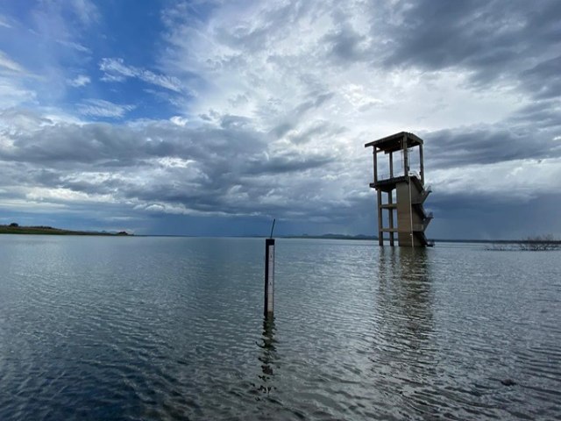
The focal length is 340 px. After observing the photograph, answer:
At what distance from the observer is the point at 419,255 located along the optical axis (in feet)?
184

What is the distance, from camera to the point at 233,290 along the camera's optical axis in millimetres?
22203

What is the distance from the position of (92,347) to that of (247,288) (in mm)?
12614

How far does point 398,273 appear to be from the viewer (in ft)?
104

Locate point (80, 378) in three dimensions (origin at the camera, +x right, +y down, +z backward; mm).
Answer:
(-5002, 4192, -8547)

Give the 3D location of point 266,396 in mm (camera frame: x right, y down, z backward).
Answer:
(-298, 4067, -7508)

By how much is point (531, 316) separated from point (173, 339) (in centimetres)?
1513

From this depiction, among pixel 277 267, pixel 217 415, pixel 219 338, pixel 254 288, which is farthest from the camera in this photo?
pixel 277 267

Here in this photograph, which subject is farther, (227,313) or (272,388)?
(227,313)

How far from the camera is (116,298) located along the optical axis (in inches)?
757

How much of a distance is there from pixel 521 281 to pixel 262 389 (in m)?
26.9

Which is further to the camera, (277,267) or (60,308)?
(277,267)

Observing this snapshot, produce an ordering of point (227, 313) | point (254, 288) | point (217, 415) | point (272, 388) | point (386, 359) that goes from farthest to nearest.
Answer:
point (254, 288)
point (227, 313)
point (386, 359)
point (272, 388)
point (217, 415)

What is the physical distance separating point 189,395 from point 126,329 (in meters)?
6.90

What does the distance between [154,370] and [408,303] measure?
13593 mm

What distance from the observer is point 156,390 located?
7855 mm

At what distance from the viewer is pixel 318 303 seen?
1823 cm

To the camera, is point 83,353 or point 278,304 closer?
point 83,353

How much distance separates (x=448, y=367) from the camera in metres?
9.23

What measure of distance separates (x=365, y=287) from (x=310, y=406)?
17.3 m

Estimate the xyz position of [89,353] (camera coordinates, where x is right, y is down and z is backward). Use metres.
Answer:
(-5.84, 4.37, -10.49)

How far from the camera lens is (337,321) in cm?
1434

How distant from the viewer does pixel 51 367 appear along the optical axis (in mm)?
9234
